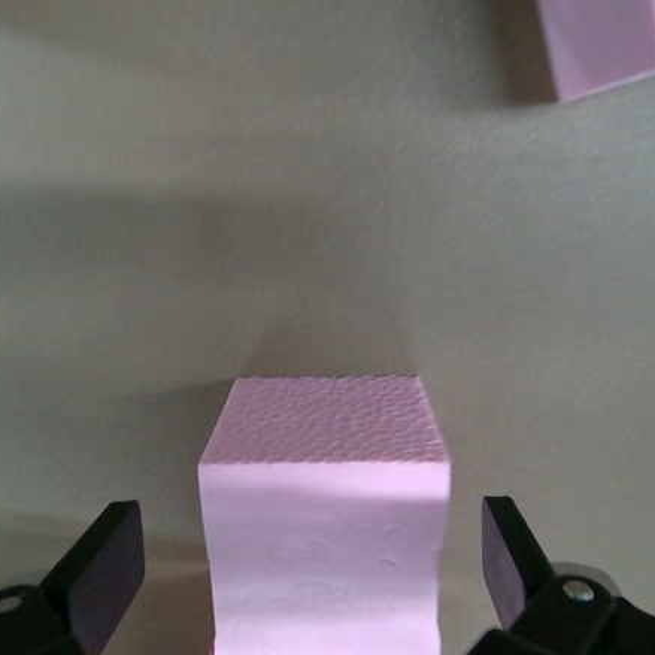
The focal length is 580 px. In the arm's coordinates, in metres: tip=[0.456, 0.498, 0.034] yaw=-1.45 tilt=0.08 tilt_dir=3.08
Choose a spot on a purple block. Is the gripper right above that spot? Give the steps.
Purple block: at (326, 472)
Going straight down, the gripper lands at: (313, 509)
Offset right in the picture ≈ 0.005 m
Offset up in the picture ≈ 0.028 m
Picture right, in the arm's axes = (cos(yaw), sin(yaw)) = (cos(-1.45), sin(-1.45)) = (0.121, -0.993)
Picture up, in the arm's axes = (-sin(yaw), cos(yaw)) = (0.993, 0.121)
Move = offset right × picture right + offset up × picture up = 0.005 × (0.121, -0.993) + 0.028 × (0.993, 0.121) = (0.028, -0.002) m
Goal = tip + move = (0.456, 0.498) + (0.028, -0.002) = (0.484, 0.496) m
Length of the move = √(0.028² + (-0.002)²) = 0.028 m
Lined up (within 0.02 m)? 0.028 ≥ 0.02, so no
